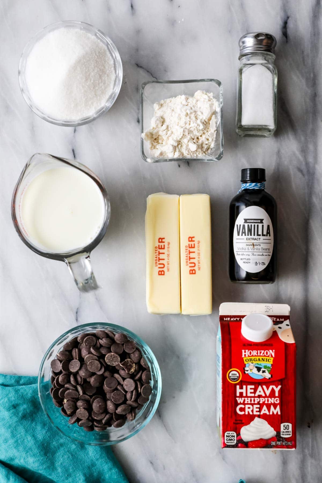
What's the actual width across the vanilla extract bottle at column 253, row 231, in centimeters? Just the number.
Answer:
4.6
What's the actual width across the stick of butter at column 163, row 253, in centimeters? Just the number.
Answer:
3.3
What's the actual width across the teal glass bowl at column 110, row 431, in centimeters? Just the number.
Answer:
12.5
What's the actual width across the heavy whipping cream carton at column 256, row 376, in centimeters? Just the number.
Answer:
7.4
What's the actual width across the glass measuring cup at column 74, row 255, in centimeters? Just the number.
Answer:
9.2
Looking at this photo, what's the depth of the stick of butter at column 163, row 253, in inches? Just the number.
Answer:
23.5
